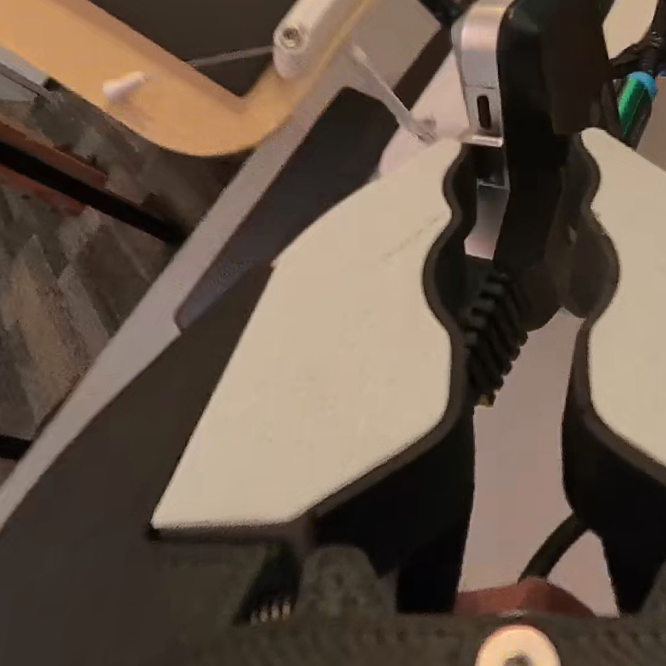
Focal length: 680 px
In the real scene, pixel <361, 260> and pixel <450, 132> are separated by forty-two centimetres, point to point.
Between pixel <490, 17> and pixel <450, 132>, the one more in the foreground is pixel <490, 17>.
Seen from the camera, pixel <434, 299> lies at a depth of nine centimetres.
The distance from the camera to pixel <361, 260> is ten centimetres.
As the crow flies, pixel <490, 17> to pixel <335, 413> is eight centimetres.
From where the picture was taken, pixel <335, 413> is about eight centimetres away.
